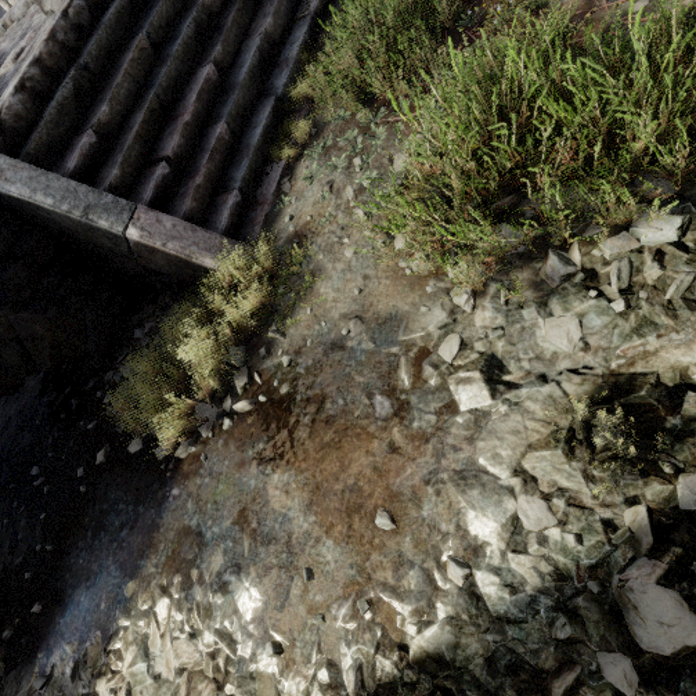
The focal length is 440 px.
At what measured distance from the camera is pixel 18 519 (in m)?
3.98

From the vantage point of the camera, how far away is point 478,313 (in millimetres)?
2542

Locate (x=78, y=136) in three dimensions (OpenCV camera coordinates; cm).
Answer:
(-232, -180, 394)

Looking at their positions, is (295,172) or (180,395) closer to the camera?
(180,395)

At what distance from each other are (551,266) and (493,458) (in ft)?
3.53

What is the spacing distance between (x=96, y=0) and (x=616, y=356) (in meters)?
5.25

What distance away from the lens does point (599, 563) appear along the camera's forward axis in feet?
5.69

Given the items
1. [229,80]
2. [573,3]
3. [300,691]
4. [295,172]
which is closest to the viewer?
[300,691]

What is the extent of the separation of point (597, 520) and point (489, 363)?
0.90 m

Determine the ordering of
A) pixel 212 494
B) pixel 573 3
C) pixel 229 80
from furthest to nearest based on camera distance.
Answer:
pixel 229 80 → pixel 573 3 → pixel 212 494

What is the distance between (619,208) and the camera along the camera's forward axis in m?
2.41

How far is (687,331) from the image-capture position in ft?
6.49

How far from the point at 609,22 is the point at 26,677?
602 centimetres

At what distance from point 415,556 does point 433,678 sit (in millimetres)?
500

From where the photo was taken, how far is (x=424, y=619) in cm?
195

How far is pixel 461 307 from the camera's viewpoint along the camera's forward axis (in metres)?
2.61

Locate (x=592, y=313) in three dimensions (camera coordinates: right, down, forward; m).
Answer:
(1.21, -0.16, 2.22)

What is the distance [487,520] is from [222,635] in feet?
5.47

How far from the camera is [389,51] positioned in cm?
367

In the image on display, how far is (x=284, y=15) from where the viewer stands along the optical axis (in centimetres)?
484

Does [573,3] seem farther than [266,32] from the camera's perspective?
No

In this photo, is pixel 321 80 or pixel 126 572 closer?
pixel 126 572

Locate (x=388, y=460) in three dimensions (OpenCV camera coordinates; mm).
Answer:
(222, 627, 2402)
